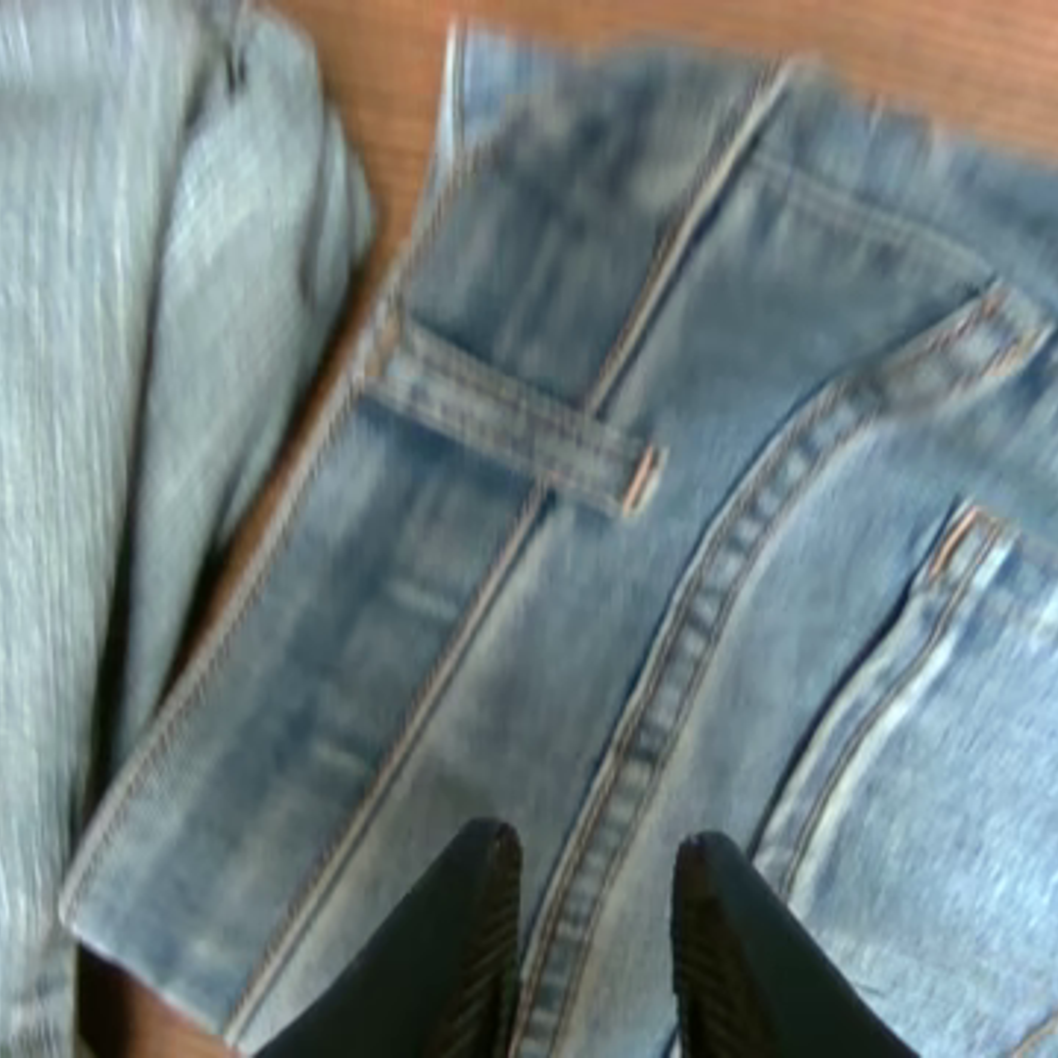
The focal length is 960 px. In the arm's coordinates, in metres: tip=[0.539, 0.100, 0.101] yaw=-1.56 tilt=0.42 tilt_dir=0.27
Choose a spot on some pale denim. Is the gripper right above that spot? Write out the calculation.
Pale denim: pixel (16, 218)
Where the gripper would land: (646, 696)
Gap right in the image ≈ -0.104 m
Gap up in the image ≈ 0.082 m
Image right, in the arm's axes = (cos(yaw), sin(yaw)) = (cos(-1.56), sin(-1.56)) = (0.011, -1.000)
Image up, in the arm's axes = (-sin(yaw), cos(yaw)) = (1.000, 0.011)
Move = gap right × image right + gap up × image up = -0.104 × (0.011, -1.000) + 0.082 × (1.000, 0.011) = (0.081, 0.105) m
Target = tip + move = (0.539, 0.100) + (0.081, 0.105) = (0.620, 0.205) m
Length of the move = √(0.081² + 0.105²) = 0.133 m
Lined up (within 0.02 m)? 0.133 ≥ 0.02, so no
